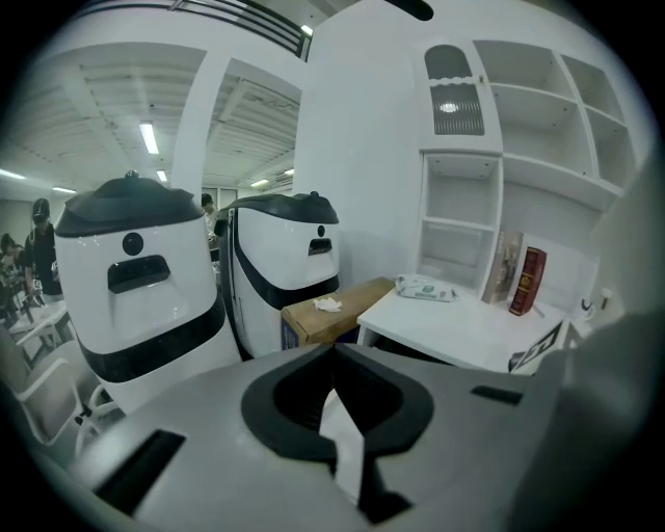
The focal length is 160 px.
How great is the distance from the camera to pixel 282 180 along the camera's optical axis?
4538 mm

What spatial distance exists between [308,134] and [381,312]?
1.57m

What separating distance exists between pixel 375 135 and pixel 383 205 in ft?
1.54

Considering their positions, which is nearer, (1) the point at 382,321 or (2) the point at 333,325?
(1) the point at 382,321

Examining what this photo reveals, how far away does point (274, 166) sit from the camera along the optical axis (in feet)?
11.89

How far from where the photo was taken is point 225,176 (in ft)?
13.83

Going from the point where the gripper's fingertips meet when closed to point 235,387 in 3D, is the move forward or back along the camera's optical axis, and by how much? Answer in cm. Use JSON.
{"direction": "back", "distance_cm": 5.8}

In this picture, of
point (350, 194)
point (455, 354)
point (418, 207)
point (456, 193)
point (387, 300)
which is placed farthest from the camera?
point (350, 194)

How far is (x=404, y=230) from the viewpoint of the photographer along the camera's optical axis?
0.82 metres

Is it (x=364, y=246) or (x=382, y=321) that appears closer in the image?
(x=382, y=321)

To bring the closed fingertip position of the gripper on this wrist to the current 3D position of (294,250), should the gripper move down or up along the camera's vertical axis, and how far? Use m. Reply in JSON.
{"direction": "up", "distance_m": 0.115}

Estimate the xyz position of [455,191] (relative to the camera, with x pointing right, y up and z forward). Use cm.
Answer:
(59.0, 35.4, 59.5)

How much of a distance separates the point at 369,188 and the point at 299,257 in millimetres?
639

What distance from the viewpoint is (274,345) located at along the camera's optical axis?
66.8cm

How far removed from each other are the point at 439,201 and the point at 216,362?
119.9 cm

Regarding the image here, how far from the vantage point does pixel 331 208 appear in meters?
0.82

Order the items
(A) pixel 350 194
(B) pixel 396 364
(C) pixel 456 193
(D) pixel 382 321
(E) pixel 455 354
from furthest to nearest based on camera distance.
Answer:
(A) pixel 350 194
(C) pixel 456 193
(D) pixel 382 321
(E) pixel 455 354
(B) pixel 396 364

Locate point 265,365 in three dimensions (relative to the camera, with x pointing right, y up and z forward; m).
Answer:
(-0.036, -0.054, 0.073)

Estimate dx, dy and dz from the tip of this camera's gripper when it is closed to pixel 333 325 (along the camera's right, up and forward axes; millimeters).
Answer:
(-5, -126, 339)

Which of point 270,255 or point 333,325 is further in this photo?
point 270,255

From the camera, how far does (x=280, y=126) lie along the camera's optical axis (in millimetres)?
2060

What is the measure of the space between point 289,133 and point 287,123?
1.049 ft

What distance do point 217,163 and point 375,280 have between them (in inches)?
195.50

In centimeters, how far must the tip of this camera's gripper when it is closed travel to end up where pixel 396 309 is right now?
32.4

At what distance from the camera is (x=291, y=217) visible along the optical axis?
0.61m

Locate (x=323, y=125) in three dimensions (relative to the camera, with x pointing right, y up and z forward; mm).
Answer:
(-69, 1168, 1045)

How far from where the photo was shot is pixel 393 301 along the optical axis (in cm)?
42.2
